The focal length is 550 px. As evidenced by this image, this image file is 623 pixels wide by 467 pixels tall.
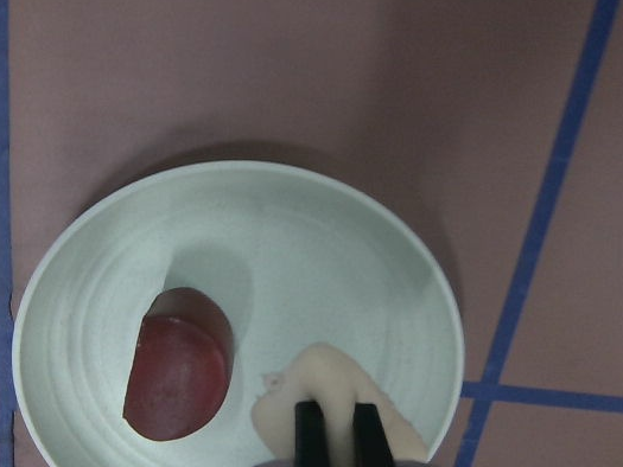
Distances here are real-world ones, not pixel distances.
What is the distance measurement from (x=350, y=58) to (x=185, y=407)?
0.17 m

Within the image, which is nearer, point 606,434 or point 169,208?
point 169,208

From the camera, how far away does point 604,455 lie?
0.31 metres

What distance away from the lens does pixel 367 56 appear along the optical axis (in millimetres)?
234

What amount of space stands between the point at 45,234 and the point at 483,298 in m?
0.21

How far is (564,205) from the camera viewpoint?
0.26 metres

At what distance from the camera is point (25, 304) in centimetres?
23.0

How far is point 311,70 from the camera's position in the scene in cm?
23.4

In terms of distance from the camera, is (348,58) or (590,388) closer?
(348,58)

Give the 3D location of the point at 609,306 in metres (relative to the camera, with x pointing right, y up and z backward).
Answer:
(0.150, -0.037, -0.281)

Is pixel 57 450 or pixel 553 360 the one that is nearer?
pixel 57 450

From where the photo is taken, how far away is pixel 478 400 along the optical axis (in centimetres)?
29.3

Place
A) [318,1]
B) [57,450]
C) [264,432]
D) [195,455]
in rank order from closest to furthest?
1. [264,432]
2. [318,1]
3. [57,450]
4. [195,455]

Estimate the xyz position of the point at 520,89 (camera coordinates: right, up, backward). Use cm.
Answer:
(9.1, 6.3, -24.3)

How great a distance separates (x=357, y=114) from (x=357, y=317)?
3.85 inches

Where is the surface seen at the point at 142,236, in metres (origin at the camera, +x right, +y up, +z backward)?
(-0.077, -0.001, -0.248)

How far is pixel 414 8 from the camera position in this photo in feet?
0.75

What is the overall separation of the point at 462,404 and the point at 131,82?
0.23m

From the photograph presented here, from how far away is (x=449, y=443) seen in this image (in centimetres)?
30.0

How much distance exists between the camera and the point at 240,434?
287 mm

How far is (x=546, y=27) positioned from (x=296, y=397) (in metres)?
0.19

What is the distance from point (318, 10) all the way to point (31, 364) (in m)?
0.20

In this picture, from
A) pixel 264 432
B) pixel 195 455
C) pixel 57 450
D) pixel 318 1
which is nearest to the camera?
pixel 264 432
